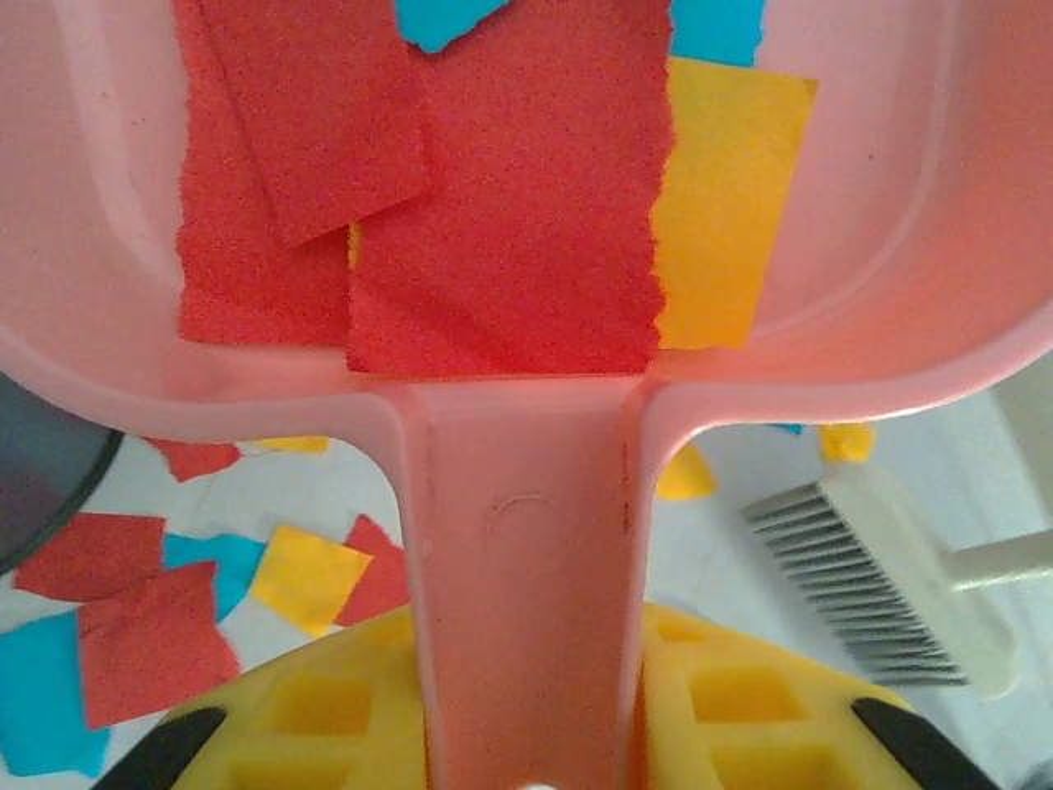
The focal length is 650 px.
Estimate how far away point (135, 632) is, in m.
0.310
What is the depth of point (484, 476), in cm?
6.7
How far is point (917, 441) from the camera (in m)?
0.586
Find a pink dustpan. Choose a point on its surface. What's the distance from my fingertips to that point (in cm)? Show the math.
Where the fingertips would meet: at (538, 634), depth ≈ 9.4 cm
Pink dustpan: at (909, 297), depth ≈ 8.5 cm
Forward = object depth − fingertip depth = 8.5 − 9.4 = -0.9 cm
Right of the fingertips ≈ 4.9 cm
Down from the fingertips ≈ -4.8 cm
Total distance = √(forward² + right² + down²) = √((-0.9)² + 4.9² + (-4.8)²) = 6.9 cm
